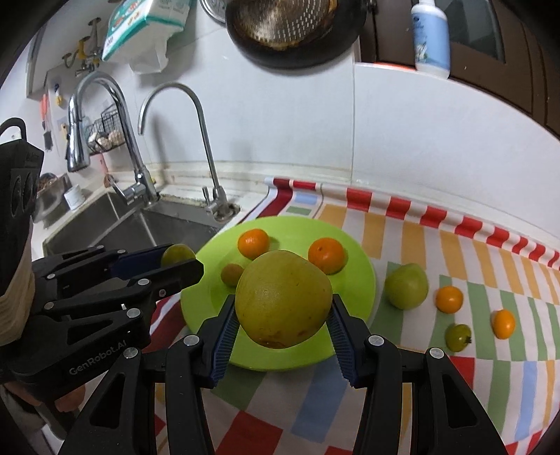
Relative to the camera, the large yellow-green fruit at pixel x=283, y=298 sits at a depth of 8.7 centimetres.
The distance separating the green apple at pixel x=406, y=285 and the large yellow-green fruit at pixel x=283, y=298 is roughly 15.4 centimetres.
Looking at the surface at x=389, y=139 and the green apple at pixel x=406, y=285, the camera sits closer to the green apple at pixel x=406, y=285.
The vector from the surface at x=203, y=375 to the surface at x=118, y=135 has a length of 74.6 centimetres.
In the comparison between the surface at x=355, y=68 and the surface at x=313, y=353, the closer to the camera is the surface at x=313, y=353.
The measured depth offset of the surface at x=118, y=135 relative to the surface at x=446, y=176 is 20.7 centimetres.
